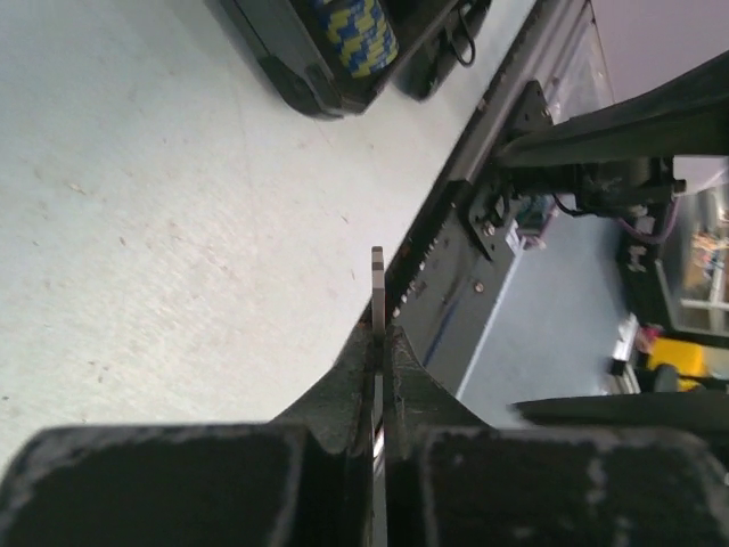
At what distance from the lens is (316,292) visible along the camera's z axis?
0.325m

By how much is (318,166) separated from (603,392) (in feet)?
2.176

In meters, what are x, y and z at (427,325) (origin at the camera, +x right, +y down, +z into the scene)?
(0.054, 0.044, 0.414)

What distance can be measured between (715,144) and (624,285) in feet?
2.410

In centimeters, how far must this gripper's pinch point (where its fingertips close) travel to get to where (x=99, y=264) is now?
15.2

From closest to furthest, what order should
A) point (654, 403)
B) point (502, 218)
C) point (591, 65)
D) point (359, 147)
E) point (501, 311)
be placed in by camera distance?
point (654, 403), point (359, 147), point (502, 218), point (501, 311), point (591, 65)

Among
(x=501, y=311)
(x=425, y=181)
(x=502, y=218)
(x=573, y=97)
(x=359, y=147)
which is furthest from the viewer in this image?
(x=573, y=97)

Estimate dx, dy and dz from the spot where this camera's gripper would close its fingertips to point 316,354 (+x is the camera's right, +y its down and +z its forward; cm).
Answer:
(-3.7, 3.6, 18.0)

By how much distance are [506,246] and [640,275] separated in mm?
386

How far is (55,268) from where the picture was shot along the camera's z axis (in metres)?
0.217

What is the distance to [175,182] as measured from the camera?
253 millimetres

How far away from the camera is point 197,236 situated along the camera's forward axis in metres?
0.263

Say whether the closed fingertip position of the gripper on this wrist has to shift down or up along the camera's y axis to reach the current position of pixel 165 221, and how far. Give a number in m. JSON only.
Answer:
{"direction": "up", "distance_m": 0.044}

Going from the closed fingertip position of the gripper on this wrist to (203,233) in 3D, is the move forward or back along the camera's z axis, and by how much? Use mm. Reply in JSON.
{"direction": "forward", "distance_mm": 116}

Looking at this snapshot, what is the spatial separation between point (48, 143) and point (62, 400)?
0.113 metres

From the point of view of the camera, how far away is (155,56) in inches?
9.51

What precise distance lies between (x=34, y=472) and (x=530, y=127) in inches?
21.12

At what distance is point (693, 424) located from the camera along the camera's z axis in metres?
0.119

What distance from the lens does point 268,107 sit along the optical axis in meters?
0.289

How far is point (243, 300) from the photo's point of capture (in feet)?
0.938

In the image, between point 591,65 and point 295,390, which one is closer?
point 295,390

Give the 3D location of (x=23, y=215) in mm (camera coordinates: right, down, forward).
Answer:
(-141, -24, 208)

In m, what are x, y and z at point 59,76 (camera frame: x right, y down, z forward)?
(-0.130, -0.084, 0.214)

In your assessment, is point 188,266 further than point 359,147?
No

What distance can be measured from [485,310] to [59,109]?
377 mm

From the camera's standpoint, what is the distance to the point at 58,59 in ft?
0.698
